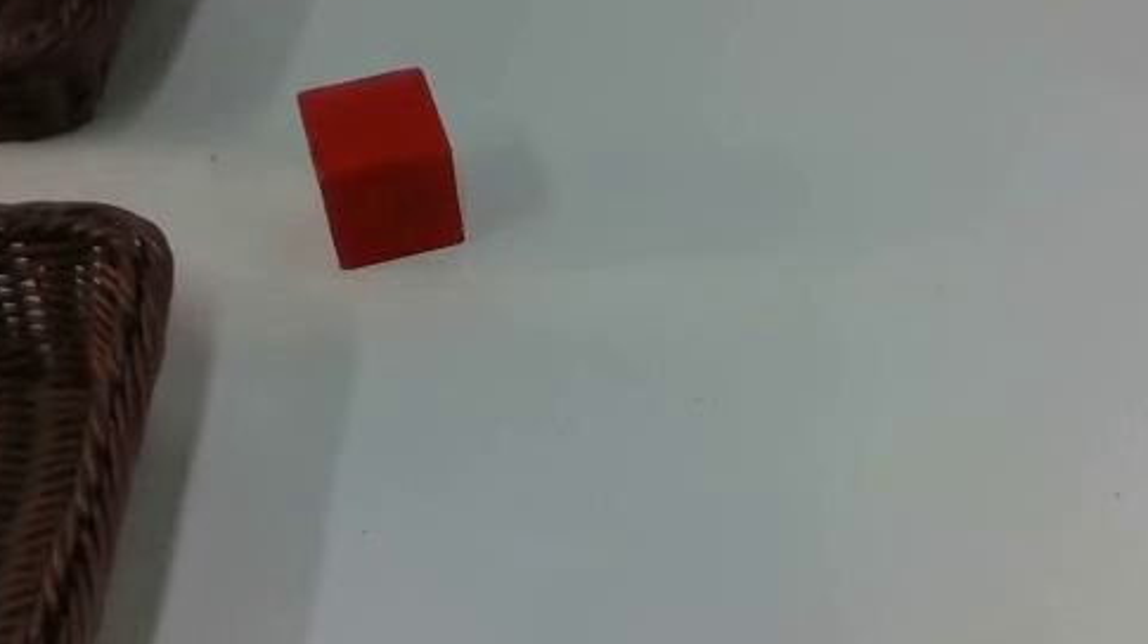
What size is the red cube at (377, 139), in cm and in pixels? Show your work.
True span ~ 6.6 cm
Edge pixels: (362, 78), (406, 253)
Span in pixels = sqrt((406 - 362)**2 + (253 - 78)**2) = 180 px
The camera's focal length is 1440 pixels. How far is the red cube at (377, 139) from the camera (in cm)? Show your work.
Distance from the camera = focal length * true span / span in pixels = 1440 * 6.6 / 180 = 52.8 cm
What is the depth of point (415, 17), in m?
0.647
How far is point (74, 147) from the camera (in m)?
0.599
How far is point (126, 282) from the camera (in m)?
0.455
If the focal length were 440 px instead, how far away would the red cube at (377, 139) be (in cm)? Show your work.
Distance from the camera = focal length * true span / span in pixels = 440 * 6.6 / 180 = 16.1 cm
